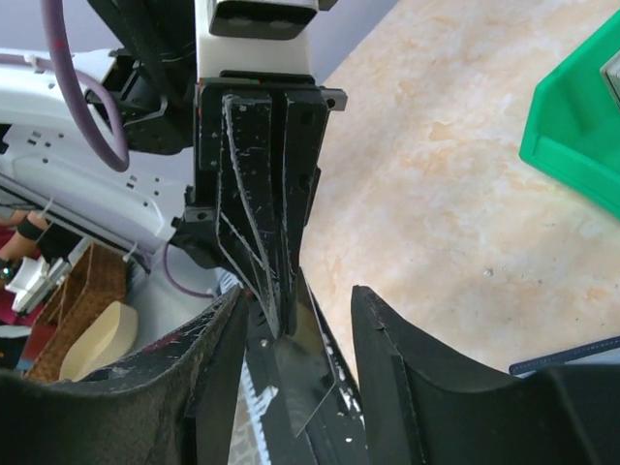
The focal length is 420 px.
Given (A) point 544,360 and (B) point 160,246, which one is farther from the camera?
(B) point 160,246

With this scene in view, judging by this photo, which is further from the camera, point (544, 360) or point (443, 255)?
point (443, 255)

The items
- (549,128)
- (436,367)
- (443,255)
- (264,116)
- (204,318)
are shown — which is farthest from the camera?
(443,255)

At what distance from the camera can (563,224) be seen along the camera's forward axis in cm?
34.9

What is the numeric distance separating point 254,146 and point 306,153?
2.7cm

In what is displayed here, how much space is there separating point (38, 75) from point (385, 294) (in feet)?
1.205

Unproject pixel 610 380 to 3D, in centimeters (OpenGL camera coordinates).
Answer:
(2.4, -1.2, -3.3)

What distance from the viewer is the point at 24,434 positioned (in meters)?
0.035

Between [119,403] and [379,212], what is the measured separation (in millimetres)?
471

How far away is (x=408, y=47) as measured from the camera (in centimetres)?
62.7

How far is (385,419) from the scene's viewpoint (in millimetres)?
84

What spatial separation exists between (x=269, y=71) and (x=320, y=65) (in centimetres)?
61.1

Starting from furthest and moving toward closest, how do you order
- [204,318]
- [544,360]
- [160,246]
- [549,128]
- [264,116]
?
[160,246] > [549,128] > [544,360] > [264,116] > [204,318]

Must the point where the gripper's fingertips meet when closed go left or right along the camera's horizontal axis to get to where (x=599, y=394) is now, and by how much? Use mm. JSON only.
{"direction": "right", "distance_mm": 26}

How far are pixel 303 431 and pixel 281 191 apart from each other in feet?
0.971

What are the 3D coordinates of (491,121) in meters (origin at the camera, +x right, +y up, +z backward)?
(0.198, 0.121, -0.453)

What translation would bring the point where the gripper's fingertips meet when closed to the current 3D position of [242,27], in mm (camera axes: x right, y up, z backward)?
(-28, 115, -42)

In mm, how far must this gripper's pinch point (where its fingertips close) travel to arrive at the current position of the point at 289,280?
67

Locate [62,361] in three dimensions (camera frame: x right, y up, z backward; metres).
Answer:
(-0.482, -0.252, -0.809)

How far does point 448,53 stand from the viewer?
557 mm

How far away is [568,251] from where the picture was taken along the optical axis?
337 mm

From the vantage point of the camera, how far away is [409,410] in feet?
0.212

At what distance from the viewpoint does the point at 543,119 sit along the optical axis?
0.344 meters

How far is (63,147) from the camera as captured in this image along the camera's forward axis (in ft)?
1.424

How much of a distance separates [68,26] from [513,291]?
0.711m

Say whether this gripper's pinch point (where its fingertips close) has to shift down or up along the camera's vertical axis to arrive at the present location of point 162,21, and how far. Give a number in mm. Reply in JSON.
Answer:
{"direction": "up", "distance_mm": 143}
